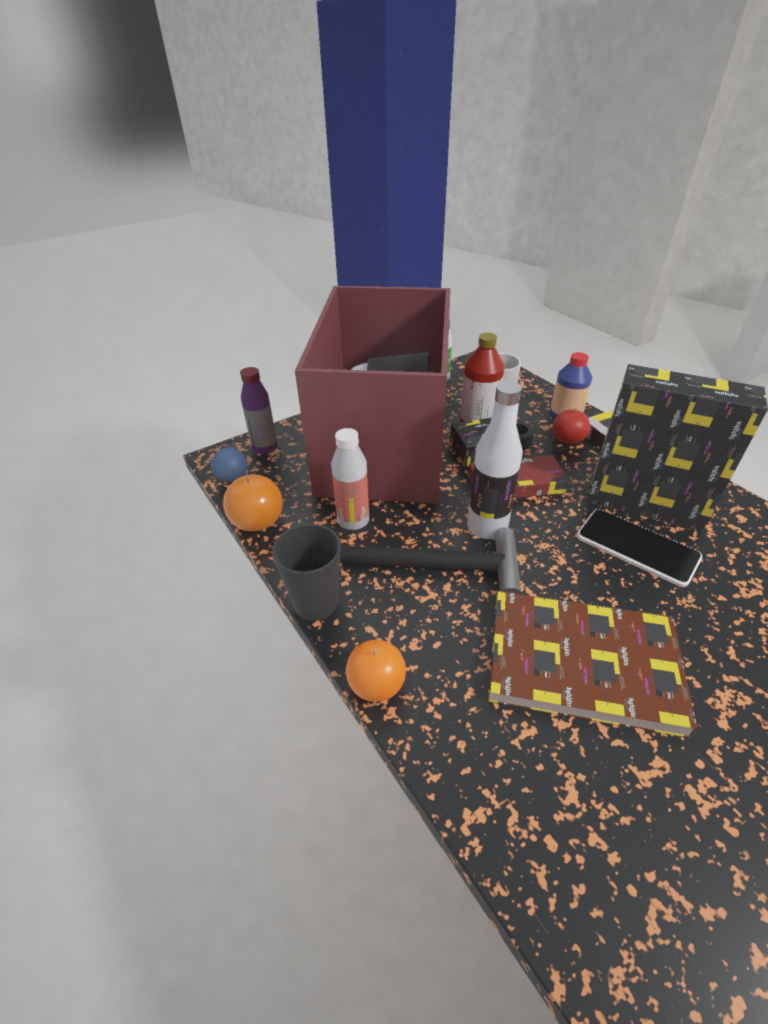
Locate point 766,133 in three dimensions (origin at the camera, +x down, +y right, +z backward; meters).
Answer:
(-1.714, 1.732, -2.462)

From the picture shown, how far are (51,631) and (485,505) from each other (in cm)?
129.6

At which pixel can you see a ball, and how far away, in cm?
(229, 464), 85.6 cm

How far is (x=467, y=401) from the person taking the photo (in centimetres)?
96.0

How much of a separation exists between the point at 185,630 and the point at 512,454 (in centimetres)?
110.1

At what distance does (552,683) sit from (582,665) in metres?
0.044

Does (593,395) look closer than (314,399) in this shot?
No

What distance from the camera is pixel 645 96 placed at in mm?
2150

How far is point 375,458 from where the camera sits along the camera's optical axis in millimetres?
801

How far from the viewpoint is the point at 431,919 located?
983 millimetres

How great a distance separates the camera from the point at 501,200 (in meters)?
3.350

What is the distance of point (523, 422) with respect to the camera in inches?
38.37

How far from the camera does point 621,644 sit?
632mm

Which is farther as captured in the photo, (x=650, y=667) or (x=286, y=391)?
(x=286, y=391)

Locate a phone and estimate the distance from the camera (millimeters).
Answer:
(640, 547), 760 millimeters

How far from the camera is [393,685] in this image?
57.7 centimetres

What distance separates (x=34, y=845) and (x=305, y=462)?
0.948 meters

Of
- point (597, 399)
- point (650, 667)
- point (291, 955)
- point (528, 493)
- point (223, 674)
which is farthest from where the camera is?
point (597, 399)

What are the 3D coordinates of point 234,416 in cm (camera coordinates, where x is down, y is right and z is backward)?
(-39.0, -61.1, -222.0)
